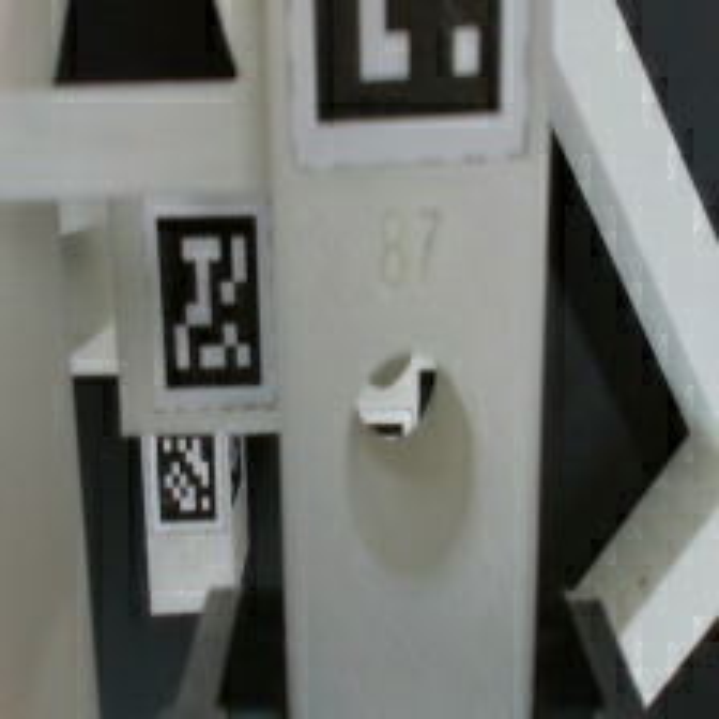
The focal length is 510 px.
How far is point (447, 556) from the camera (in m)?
0.062
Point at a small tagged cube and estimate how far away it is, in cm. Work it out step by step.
Location: (197, 489)
Opposite edges: (149, 526), (245, 522)
Size in pixels = √((245 − 149)² + (526 − 522)²) = 96 px
Actual size ≈ 3.8 cm
Distance = focal length × actual size ÷ size in pixels = 510 × 3.8 ÷ 96 = 20.2 cm
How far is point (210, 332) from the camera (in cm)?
11.9
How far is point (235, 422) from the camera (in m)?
0.121
